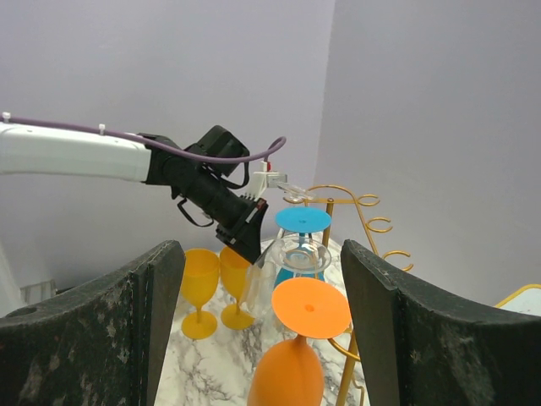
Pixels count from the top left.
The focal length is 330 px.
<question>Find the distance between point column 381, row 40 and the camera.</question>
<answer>730 mm</answer>
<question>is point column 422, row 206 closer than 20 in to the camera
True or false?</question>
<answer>false</answer>
